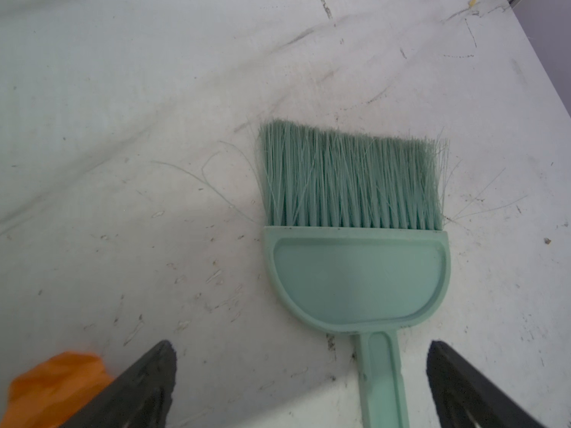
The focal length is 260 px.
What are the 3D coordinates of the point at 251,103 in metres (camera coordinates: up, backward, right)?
(0.066, -0.166, -0.021)

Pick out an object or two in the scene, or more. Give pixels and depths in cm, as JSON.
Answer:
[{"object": "flat-lying mint-green plastic brush", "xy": [357, 279], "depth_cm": 14.9}]

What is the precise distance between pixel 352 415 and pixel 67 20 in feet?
0.821

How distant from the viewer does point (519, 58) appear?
0.271 meters

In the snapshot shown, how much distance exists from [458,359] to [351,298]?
0.069 meters

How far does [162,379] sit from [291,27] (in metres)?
0.217

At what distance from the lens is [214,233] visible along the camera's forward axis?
0.137 meters

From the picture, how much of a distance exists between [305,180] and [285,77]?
2.89 inches

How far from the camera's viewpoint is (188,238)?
0.134m

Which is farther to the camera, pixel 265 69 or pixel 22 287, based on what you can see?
pixel 265 69

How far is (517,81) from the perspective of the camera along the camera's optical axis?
10.07 inches

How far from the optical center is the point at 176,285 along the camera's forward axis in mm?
126

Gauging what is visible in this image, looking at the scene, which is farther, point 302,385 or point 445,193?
point 445,193

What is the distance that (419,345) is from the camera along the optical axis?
14.6 cm

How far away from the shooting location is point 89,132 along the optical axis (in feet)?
0.452

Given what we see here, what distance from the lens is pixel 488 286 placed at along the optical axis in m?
0.169

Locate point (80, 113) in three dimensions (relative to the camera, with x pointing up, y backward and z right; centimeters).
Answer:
(4.8, -14.0, -10.4)

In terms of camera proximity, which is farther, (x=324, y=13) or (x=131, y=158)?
(x=324, y=13)
